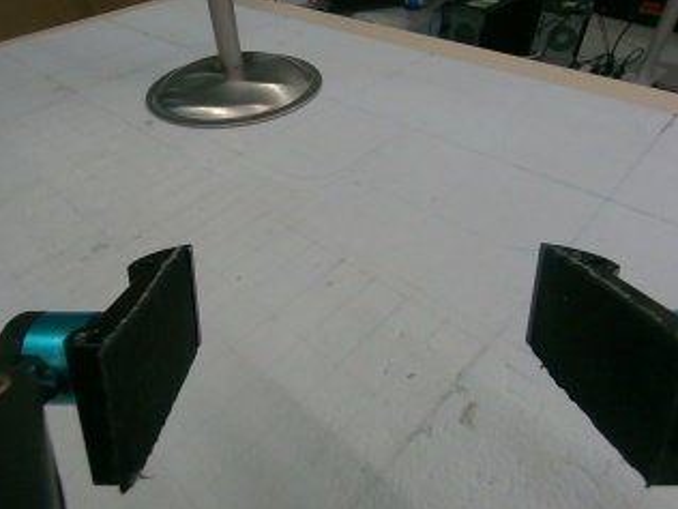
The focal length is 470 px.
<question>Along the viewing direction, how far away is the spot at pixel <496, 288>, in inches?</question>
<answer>Roughly 8.6 in</answer>
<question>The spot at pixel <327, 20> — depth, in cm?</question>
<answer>Roughly 52.9 cm</answer>
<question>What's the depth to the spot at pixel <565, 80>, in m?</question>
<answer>Roughly 0.393 m</answer>
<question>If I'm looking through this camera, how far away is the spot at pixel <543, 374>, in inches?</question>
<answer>Roughly 7.2 in</answer>
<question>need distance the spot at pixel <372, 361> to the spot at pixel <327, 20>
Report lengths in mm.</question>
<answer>Roughly 461 mm</answer>
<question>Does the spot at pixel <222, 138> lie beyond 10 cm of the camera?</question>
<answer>Yes</answer>
